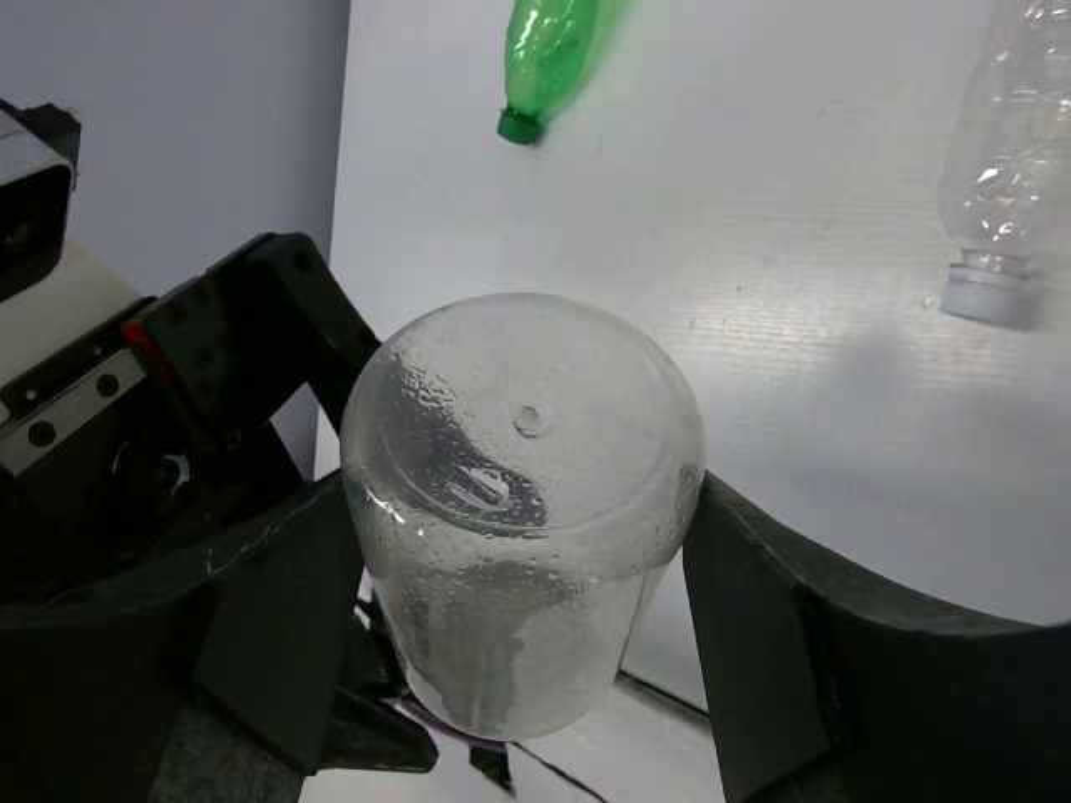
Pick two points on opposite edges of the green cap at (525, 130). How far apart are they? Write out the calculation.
True size ≈ 3.4 cm
Edges: (500, 120), (540, 136)
Size in pixels = √((540 - 500)² + (136 - 120)²) = 43 px
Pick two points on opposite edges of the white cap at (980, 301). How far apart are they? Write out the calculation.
True size ≈ 2.1 cm
Edges: (977, 319), (987, 271)
Size in pixels = √((987 - 977)² + (319 - 271)²) = 49 px
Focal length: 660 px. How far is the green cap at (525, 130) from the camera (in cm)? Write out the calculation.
Distance from the camera = focal length × true size / size in pixels = 660 × 3.4 / 43 = 52.2 cm
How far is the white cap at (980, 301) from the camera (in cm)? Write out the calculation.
Distance from the camera = focal length × true size / size in pixels = 660 × 2.1 / 49 = 28.3 cm
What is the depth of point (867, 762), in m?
0.064
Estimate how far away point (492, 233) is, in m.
0.562
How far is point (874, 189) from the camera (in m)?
0.360
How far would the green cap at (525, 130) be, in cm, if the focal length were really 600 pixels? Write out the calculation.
Distance from the camera = focal length × true size / size in pixels = 600 × 3.4 / 43 = 47.4 cm
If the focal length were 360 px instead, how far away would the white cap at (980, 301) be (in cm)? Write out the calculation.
Distance from the camera = focal length × true size / size in pixels = 360 × 2.1 / 49 = 15.4 cm
